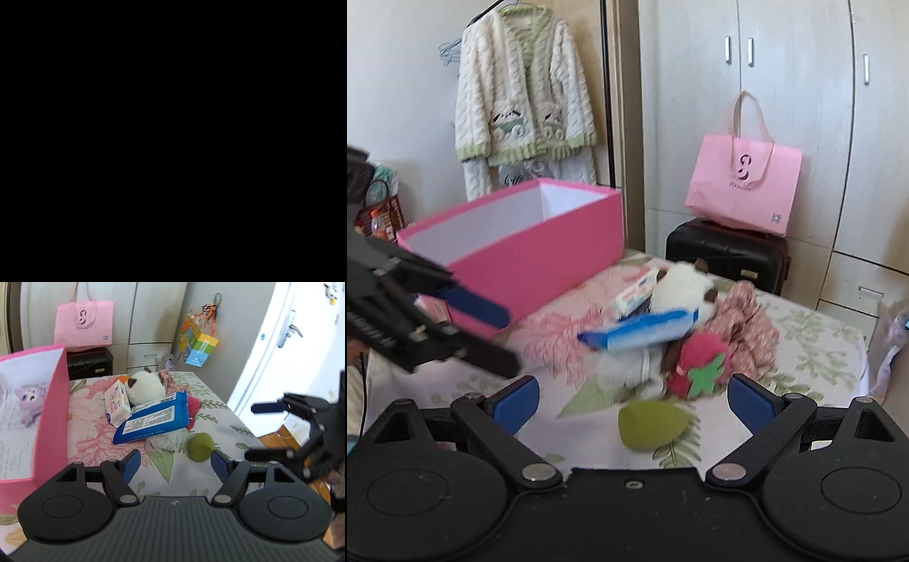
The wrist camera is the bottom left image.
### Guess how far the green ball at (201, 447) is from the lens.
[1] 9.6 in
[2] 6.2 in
[1] 9.6 in

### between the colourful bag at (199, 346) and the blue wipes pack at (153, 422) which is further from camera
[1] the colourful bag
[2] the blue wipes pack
[1] the colourful bag

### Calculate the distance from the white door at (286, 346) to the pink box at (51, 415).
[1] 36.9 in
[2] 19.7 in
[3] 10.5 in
[1] 36.9 in

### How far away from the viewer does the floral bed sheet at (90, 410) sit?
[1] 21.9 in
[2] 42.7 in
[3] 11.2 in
[3] 11.2 in

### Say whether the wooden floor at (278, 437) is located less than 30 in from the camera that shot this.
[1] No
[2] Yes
[1] No

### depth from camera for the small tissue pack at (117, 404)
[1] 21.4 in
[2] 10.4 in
[2] 10.4 in

